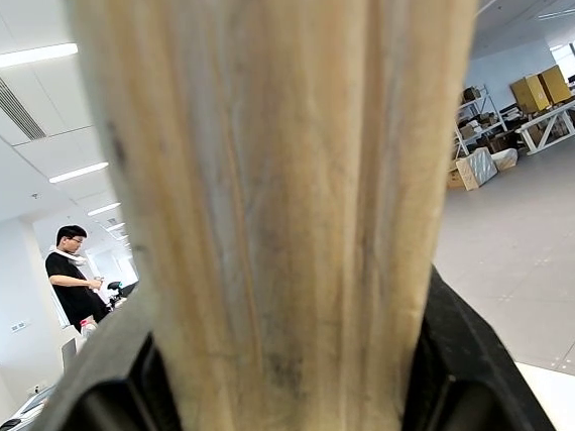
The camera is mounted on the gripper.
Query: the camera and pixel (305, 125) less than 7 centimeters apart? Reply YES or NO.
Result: YES.
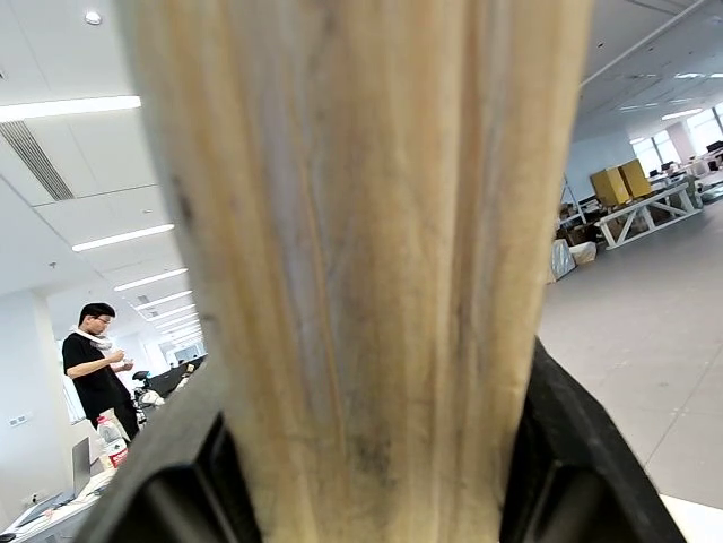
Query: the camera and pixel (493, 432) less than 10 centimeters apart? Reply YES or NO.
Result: YES.
